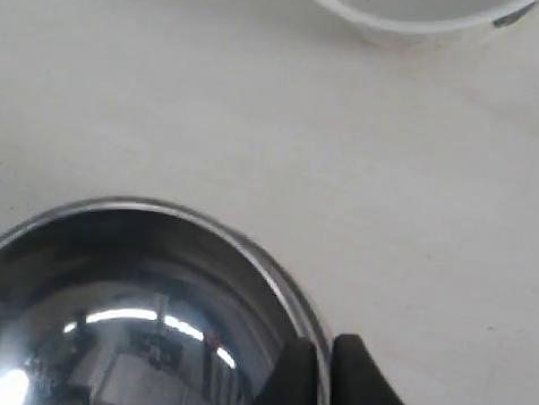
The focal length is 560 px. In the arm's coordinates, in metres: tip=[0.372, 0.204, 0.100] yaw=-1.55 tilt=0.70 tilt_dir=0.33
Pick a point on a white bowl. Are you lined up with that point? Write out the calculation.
White bowl: pixel (395, 11)
Going straight down, the gripper lands at: (386, 389)
Gap right in the picture ≈ 0.009 m
Gap up in the picture ≈ 0.175 m
Picture right, in the arm's axes = (cos(yaw), sin(yaw)) = (cos(-1.55), sin(-1.55)) = (0.021, -1.000)
Picture up, in the arm's axes = (-sin(yaw), cos(yaw)) = (1.000, 0.021)
Move = gap right × picture right + gap up × picture up = 0.009 × (0.021, -1.000) + 0.175 × (1.000, 0.021) = (0.175, -0.005) m
New position = tip + move = (0.372, 0.204) + (0.175, -0.005) = (0.547, 0.199) m
Length of the move = √(0.175² + (-0.005)²) = 0.175 m
Lined up (within 0.02 m)? 0.175 ≥ 0.02, so no
